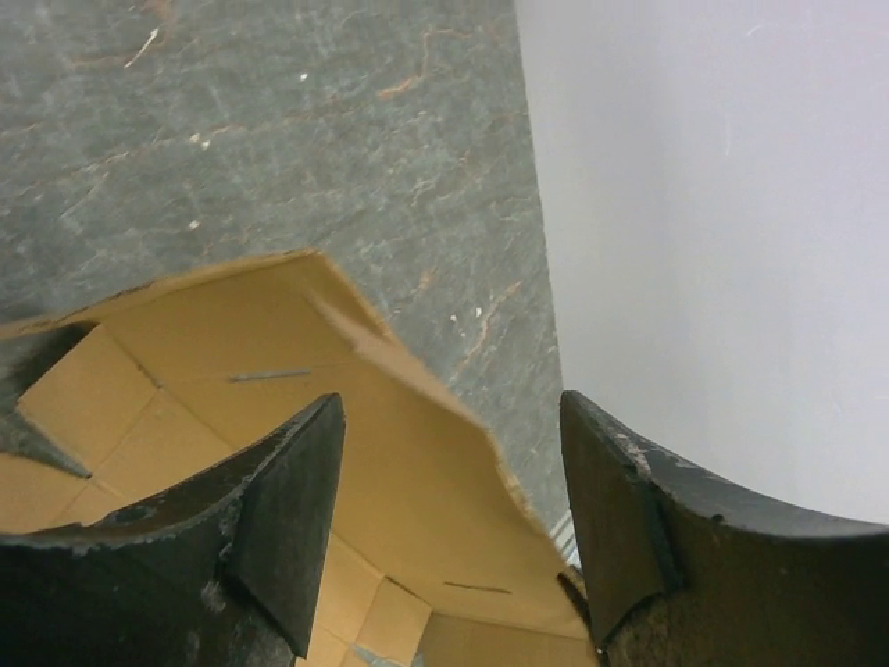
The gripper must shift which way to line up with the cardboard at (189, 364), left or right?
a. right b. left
b.
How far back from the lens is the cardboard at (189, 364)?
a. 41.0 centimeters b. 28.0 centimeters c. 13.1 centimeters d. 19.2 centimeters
b.
